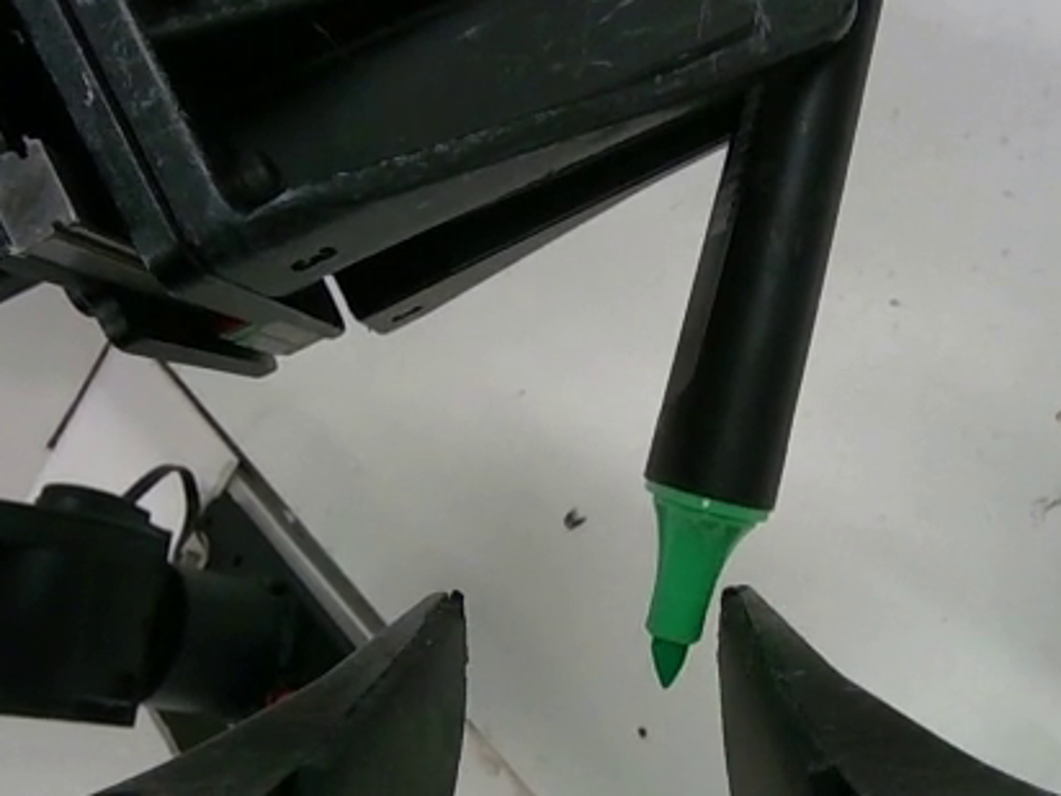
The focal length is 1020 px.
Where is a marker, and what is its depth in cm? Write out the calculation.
Pixel: (753, 310)
Opposite edges: (664, 686), (809, 61)
Apparent size = √((809 - 664)² + (686 - 61)²) = 642 px
Actual size ≈ 8.5 cm
Distance from the camera = focal length × actual size / apparent size = 1020 × 8.5 / 642 = 13.5 cm
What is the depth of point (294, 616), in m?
0.461
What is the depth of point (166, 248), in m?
0.101
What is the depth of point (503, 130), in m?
0.115
